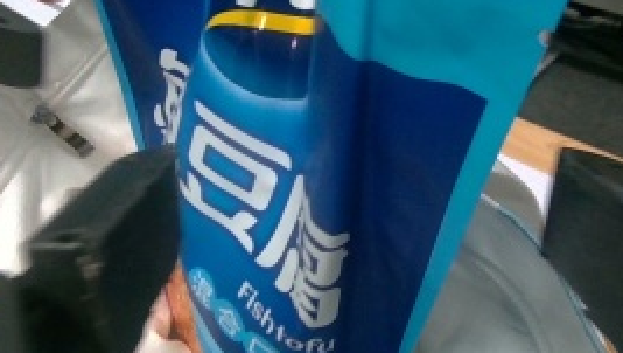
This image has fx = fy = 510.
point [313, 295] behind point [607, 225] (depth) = 5.1 centimeters
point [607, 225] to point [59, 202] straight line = 23.9 centimeters
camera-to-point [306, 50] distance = 13.0 centimeters
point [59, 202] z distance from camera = 24.8 centimeters
